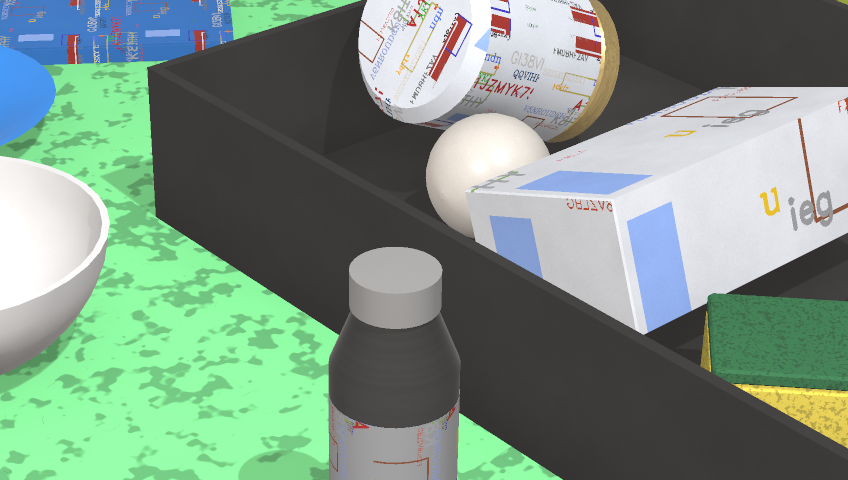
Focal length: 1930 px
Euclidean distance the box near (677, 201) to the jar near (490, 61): 13.2 cm
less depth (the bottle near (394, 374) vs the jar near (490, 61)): The bottle
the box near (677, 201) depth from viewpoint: 75.2 cm
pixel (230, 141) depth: 81.7 cm
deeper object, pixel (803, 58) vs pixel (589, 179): Pixel (803, 58)
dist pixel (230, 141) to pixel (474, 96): 11.2 cm
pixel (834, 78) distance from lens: 94.1 cm
